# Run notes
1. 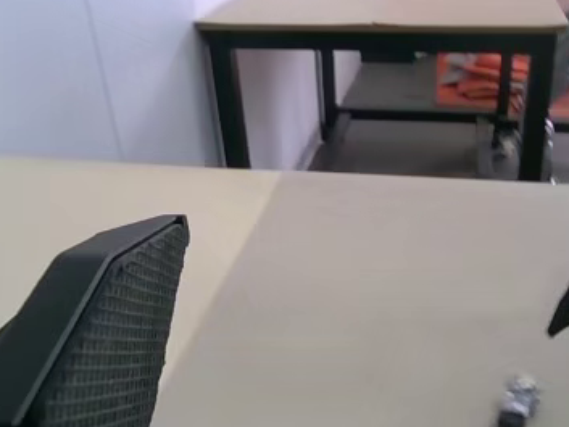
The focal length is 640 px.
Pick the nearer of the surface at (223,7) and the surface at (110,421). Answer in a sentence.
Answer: Comparing the surface at (223,7) and the surface at (110,421), the smaller distance from the camera belongs to the surface at (110,421).
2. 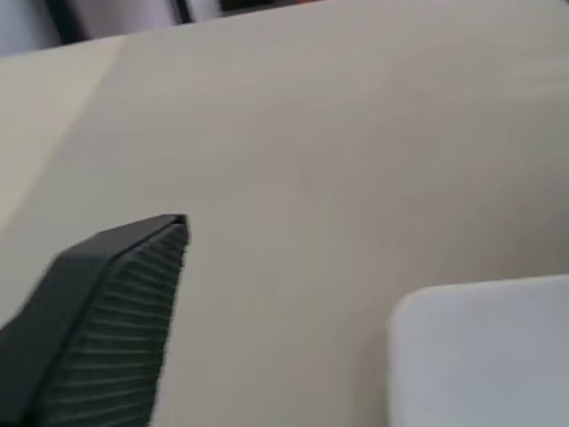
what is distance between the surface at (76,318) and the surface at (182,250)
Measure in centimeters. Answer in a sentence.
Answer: The surface at (182,250) lies at a distance from the surface at (76,318) of about 3.5 cm.
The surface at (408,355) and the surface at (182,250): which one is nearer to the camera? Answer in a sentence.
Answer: In the comparison between the surface at (408,355) and the surface at (182,250), the closer to the camera is the surface at (182,250).
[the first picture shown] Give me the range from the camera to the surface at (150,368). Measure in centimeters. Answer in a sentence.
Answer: The distance from the camera to the surface at (150,368) is 8.9 cm.
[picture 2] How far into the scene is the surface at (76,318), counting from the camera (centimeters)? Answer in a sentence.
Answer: The range from the camera to the surface at (76,318) is 6.9 cm.
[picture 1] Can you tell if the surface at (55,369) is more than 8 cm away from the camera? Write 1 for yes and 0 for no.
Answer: 0
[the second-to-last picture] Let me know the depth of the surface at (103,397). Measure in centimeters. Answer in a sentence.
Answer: Along the camera's viewing axis, the surface at (103,397) is 7.4 cm out.
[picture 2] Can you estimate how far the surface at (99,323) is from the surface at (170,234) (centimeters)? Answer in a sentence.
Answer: The 3D distance between the surface at (170,234) and the surface at (99,323) comes to 2.7 cm.
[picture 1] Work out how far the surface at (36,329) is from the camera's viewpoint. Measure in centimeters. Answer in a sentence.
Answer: From the lens, the surface at (36,329) is about 6.8 cm away.
